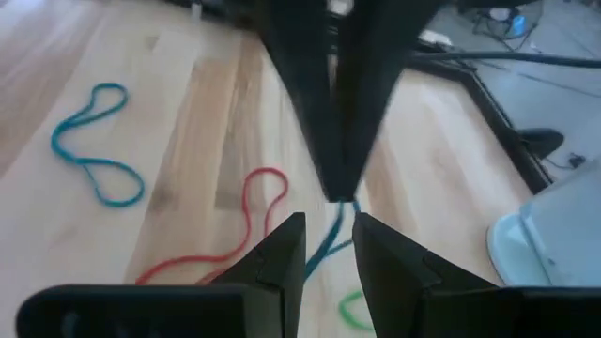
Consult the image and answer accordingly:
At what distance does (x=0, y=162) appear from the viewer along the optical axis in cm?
19.8

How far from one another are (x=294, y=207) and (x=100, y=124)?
16.7 cm

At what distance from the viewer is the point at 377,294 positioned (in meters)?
0.08

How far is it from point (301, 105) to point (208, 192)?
0.512ft

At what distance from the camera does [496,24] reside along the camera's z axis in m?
3.79

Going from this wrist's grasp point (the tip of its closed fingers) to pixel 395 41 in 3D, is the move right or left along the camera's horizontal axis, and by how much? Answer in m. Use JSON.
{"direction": "right", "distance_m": 0.018}

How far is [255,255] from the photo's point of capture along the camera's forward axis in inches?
2.83

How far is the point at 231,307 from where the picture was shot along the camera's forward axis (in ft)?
0.12

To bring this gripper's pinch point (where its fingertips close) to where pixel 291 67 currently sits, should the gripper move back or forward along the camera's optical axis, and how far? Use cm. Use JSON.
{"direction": "back", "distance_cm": 1.8}

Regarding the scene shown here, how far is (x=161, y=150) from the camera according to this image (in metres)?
0.24

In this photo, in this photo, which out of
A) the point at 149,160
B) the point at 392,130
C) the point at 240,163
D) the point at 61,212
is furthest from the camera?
the point at 392,130

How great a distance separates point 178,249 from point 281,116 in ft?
0.55

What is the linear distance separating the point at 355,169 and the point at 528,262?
0.842 feet

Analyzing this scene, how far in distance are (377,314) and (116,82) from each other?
0.29 m

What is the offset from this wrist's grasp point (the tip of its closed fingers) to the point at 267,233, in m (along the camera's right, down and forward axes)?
(-0.036, 0.026, 0.115)

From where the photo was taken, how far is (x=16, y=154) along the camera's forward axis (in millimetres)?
204

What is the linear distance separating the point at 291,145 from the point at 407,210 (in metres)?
0.12

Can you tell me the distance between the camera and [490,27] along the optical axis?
3.77 meters

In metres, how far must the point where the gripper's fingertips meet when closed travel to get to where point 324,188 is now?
0.01

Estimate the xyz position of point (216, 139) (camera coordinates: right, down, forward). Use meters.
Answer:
(-0.074, -0.029, 0.267)

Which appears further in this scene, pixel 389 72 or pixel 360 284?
pixel 360 284

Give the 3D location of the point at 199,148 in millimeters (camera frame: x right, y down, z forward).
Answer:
(-85, -20, 254)

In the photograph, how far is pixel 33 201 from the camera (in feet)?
0.62

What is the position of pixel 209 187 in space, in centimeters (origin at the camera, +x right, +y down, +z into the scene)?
(-7.0, 1.2, 23.4)

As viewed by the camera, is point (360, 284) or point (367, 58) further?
point (360, 284)

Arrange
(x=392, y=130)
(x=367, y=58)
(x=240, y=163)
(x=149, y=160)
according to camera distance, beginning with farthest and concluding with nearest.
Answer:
1. (x=392, y=130)
2. (x=240, y=163)
3. (x=149, y=160)
4. (x=367, y=58)

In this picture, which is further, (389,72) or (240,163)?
(240,163)
